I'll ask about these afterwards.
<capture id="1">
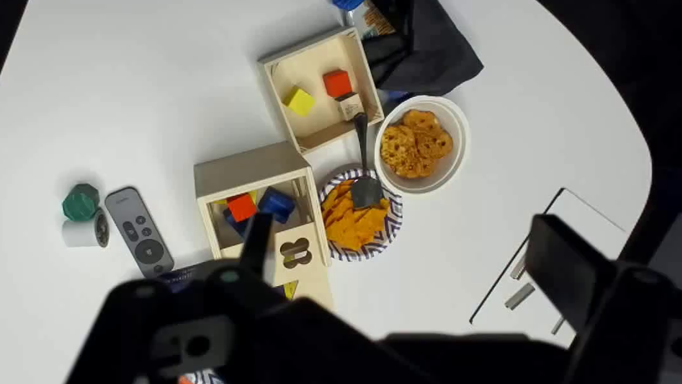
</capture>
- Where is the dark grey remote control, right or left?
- left
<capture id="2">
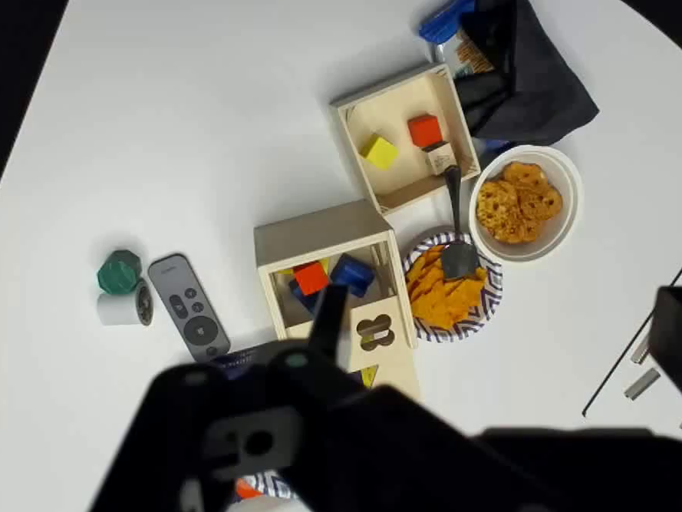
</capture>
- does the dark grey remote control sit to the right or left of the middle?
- left
